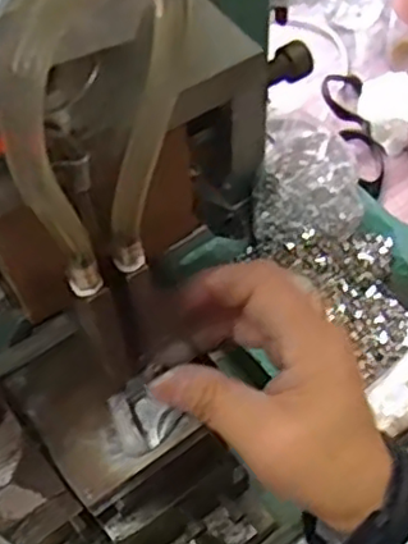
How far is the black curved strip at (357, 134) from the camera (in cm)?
64.0
